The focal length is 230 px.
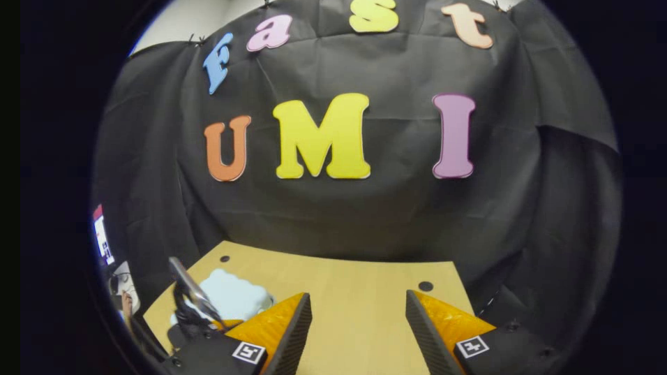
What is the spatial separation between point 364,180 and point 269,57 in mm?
669

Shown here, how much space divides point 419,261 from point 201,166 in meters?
1.009

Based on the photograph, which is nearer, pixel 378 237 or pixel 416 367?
pixel 416 367

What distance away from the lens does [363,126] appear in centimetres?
72.3

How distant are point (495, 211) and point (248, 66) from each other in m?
1.177

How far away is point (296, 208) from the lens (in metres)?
0.850

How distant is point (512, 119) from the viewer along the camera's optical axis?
647mm

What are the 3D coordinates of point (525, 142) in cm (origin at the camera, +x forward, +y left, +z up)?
(65.6, -74.3, 23.5)

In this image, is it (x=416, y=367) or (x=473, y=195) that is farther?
(x=473, y=195)

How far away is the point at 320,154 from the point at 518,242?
91.1cm

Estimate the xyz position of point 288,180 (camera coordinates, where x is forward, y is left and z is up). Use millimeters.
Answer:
(819, 162, 32)

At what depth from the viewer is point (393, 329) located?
48.5 cm

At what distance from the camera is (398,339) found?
0.448 meters

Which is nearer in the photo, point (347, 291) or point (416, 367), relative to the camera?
point (416, 367)

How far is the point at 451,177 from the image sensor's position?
2.317 ft

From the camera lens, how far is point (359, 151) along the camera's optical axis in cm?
74.3

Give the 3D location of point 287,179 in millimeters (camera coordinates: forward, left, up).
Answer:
(820, 167, 38)

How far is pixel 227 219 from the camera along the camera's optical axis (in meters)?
0.900

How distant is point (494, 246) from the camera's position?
742mm

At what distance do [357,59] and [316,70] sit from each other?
14.6cm

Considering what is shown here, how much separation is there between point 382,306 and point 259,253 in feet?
1.802
